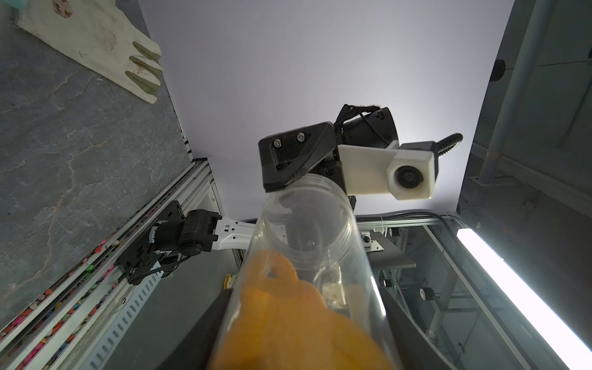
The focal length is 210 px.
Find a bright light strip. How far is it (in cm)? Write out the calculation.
Location: (533, 306)
Edges: (516, 306), (533, 291)
Apparent span = √((533 − 516)² + (306 − 291)²) = 23 px
Real span ≈ 5.7 cm
Distance = focal length × real span / apparent span = 210 × 5.7 / 23 = 52.0 cm
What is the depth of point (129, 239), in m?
0.407
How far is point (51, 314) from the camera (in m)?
0.291
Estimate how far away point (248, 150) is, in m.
0.708
